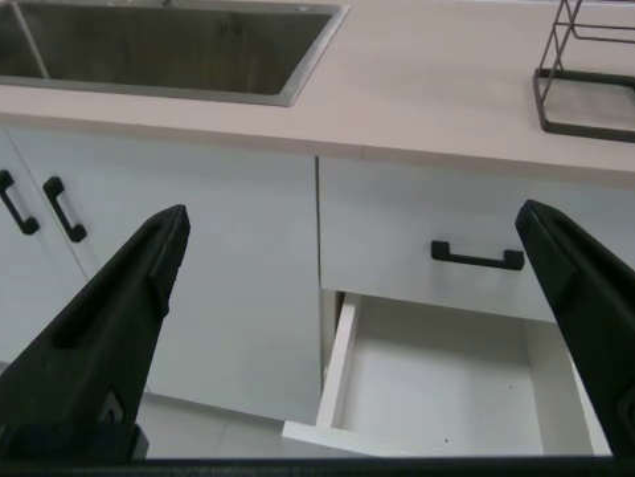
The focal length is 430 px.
Depth check: which is nearer the camera, point (x=355, y=29) or point (x=134, y=166)?
point (x=134, y=166)
What's the camera depth reading for point (x=328, y=135)? (Unit: cm)
43.8 cm
Checking: how far is point (x=344, y=145) from my camera right now? (Unit: cm)
42.7 cm
How far away does point (x=159, y=382) sit from the point where this was shot? (Unit: cm)
88.3 cm
